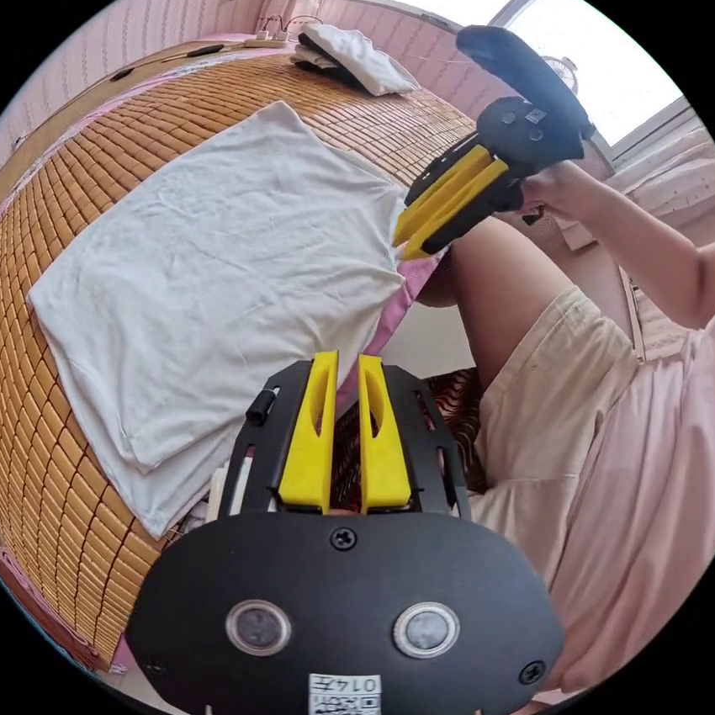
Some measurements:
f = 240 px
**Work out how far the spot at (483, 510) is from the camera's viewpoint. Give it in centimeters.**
roughly 20.2 cm

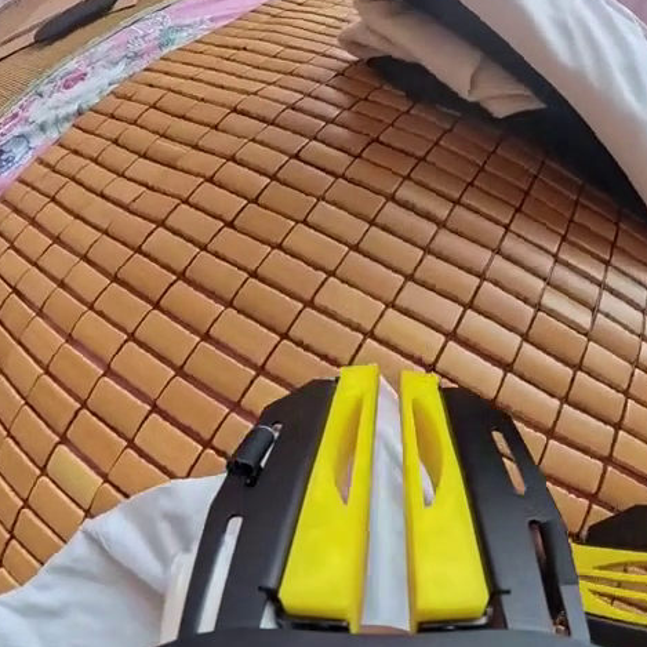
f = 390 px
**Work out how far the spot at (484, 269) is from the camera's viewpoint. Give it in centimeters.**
roughly 23.2 cm

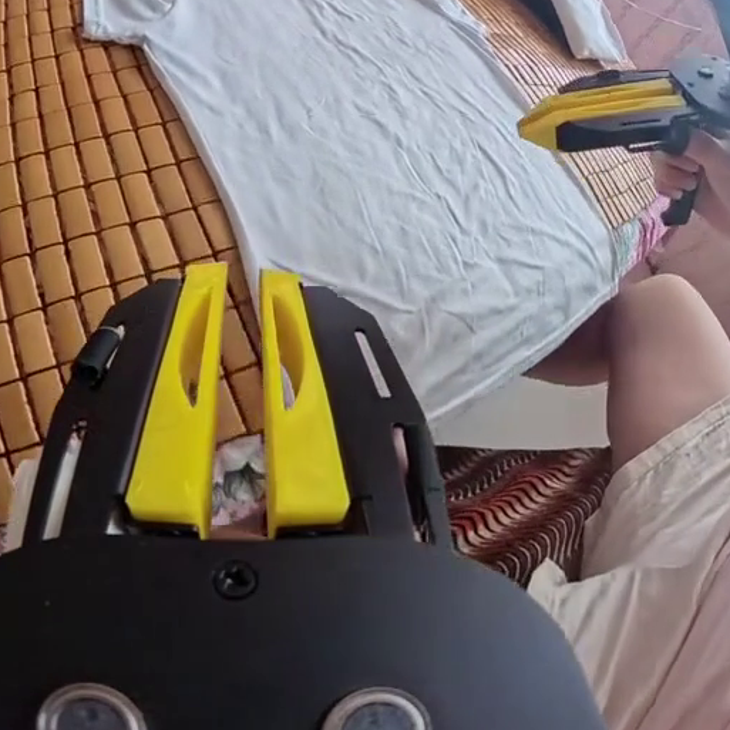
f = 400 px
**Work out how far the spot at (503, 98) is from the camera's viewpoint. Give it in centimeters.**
roughly 43.6 cm

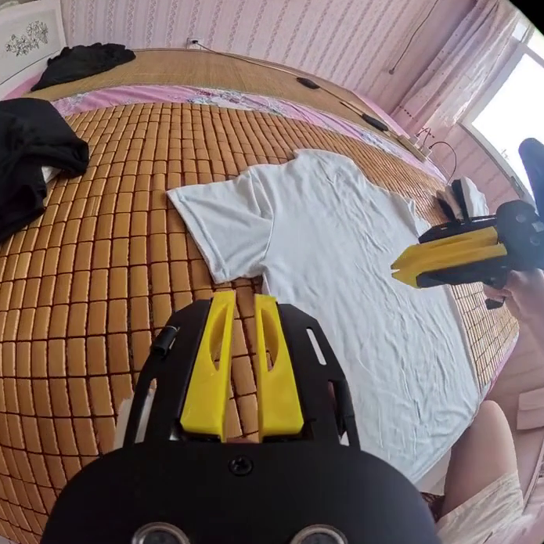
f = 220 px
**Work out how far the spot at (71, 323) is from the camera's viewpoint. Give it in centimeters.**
roughly 16.4 cm

